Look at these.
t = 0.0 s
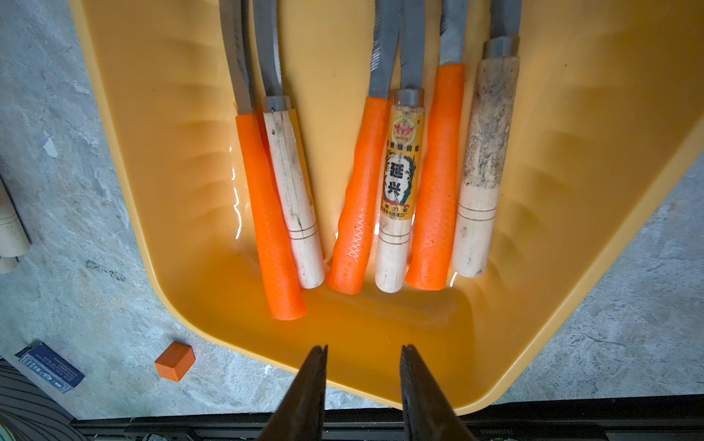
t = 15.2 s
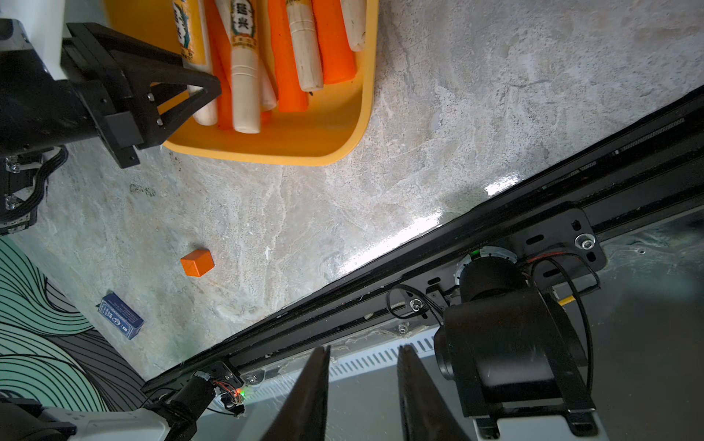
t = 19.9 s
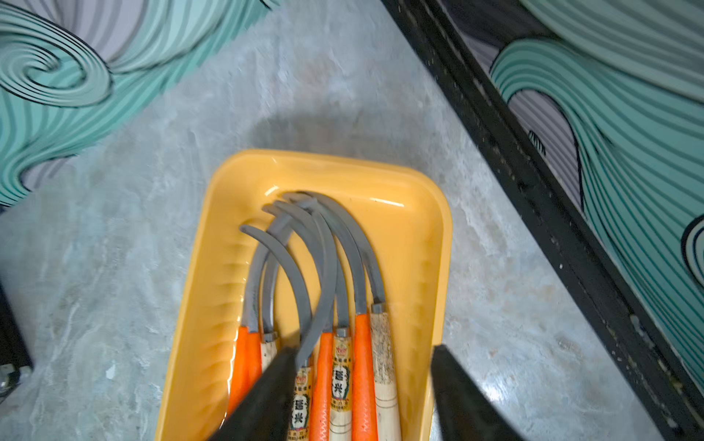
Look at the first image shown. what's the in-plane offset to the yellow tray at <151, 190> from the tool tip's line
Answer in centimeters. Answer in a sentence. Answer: Go 12.9 centimetres left and 3.4 centimetres up.
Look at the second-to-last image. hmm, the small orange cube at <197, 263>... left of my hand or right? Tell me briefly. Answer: Should be left.
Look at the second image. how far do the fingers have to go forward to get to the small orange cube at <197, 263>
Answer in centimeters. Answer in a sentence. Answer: I'd say 24.4 centimetres.
